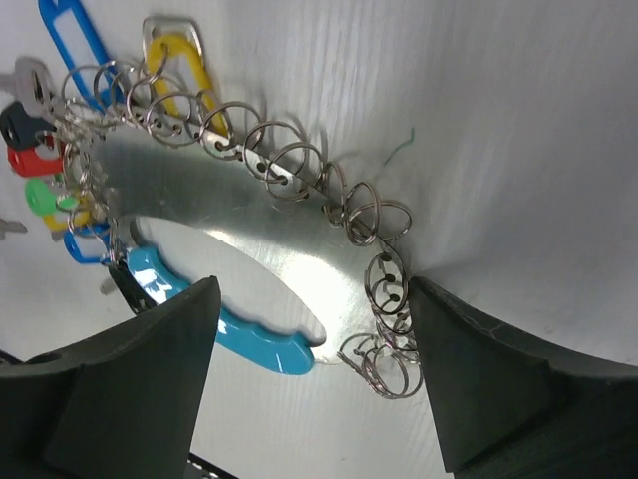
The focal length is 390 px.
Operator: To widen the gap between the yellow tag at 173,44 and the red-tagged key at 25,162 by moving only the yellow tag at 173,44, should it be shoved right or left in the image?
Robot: Right
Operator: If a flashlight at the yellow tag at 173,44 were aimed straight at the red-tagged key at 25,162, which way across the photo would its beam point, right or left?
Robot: Left
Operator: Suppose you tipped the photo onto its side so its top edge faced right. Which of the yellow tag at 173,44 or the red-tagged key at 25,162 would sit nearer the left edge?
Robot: The red-tagged key
